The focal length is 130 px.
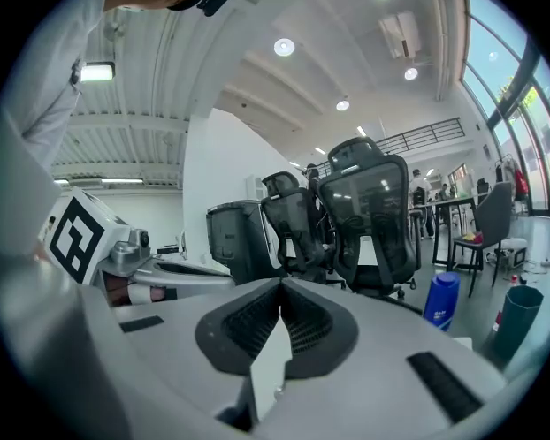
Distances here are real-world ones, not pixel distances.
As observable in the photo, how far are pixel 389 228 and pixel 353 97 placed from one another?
262.17 inches

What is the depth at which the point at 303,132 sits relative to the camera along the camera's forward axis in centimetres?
607.4

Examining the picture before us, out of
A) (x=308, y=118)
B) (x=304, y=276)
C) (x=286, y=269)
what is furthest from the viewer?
(x=308, y=118)

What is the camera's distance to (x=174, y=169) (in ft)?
9.921

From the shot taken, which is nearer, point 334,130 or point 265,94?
point 265,94

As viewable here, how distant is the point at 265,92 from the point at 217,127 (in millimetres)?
3545

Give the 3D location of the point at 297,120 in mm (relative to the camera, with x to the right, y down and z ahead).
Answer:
(1098, -5004, 5671)

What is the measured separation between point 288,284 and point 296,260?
0.996 meters

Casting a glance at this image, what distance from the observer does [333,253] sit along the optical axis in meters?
1.073

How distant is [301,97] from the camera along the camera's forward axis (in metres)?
4.377

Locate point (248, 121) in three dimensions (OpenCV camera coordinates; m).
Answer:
(-1.272, -4.620, 5.336)

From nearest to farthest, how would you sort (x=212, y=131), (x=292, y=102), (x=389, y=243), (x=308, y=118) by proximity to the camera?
(x=389, y=243) → (x=212, y=131) → (x=292, y=102) → (x=308, y=118)

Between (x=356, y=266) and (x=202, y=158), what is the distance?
194.0 cm

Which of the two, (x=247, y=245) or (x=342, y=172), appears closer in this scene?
(x=342, y=172)

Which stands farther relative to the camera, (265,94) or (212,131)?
(265,94)

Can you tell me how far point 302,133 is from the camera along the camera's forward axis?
20.106ft

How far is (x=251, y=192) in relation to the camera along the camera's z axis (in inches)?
110.96

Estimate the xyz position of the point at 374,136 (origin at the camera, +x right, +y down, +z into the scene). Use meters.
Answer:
(4.229, -3.549, 4.242)

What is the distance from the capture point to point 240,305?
2.56 inches

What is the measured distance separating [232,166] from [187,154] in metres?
1.319

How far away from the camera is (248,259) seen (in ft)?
4.081

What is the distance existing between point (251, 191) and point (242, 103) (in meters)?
4.455

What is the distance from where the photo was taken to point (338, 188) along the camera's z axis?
0.716m
